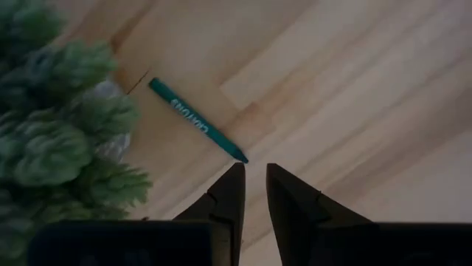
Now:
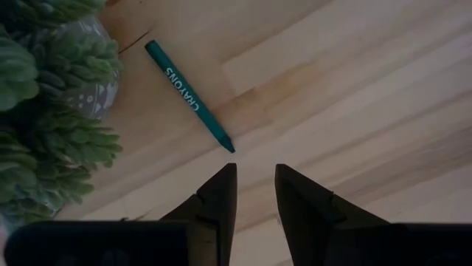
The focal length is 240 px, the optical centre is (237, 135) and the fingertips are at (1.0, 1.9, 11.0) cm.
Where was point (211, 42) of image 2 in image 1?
[206, 68]
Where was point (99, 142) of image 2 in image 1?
[133, 182]
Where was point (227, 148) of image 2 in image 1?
[241, 161]
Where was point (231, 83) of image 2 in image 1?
[232, 101]
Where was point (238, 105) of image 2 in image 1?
[243, 119]
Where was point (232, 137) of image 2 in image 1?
[243, 149]
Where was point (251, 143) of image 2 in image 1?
[261, 152]
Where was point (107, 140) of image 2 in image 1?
[139, 179]
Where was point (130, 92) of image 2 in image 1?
[144, 128]
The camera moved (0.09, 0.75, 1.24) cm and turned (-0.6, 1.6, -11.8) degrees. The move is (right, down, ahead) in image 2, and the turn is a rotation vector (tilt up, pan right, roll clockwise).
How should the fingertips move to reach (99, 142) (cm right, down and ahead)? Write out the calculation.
Same point in image 1: (133, 182)
Lens distortion: small
Without the rotation = (133, 182) rotated by (0.6, -1.6, 11.8) degrees = (118, 157)
Shift in x = 118 - 99 = 19 px
Pixels from centre = 118 - 237 = -119 px
Depth = (focal length * move right - pixels from centre * move ahead) / shift = (240 * 0.09 - (-119) * 1.24) / 19 = (21.6 - (-147.56)) / 19 = 169.16 / 19 = 8.9 cm
Right of the camera = (x - centre x) * depth / focal length = (99 - 237) * 8.9 / 240 = -5.1 cm
Down from the camera = (y - centre y) * depth / focal length = (142 - 135) * 8.9 / 240 = 0.3 cm
From the fingertips = (right, down, depth) - fingertips = (-5.1, 0.3, 8.9) - (1.0, 1.9, 11.0) = (-6.1, -1.6, -2.1) cm
Between the fingers? no
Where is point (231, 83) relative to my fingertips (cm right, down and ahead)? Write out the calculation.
Same point in image 1: (232, 101)
Lens distortion: small
Without the rotation = (232, 101) rotated by (0.6, -1.6, 11.8) degrees = (233, 97)
Shift in y = 97 - 83 = 14 px
Pixels from centre = 97 - 135 = -38 px
Depth = (focal length * move down - pixels from centre * move ahead) / shift = (240 * 0.75 - (-38) * 1.24) / 14 = (180 - (-47.12)) / 14 = 227.12 / 14 = 16.2 cm
Right of the camera = (x - centre x) * depth / focal length = (231 - 237) * 16.2 / 240 = -0.4 cm
Down from the camera = (y - centre y) * depth / focal length = (83 - 135) * 16.2 / 240 = -3.5 cm
From the fingertips = (right, down, depth) - fingertips = (-0.4, -3.5, 16.2) - (1.0, 1.9, 11.0) = (-1.4, -5.4, 5.2) cm
Between the fingers? no
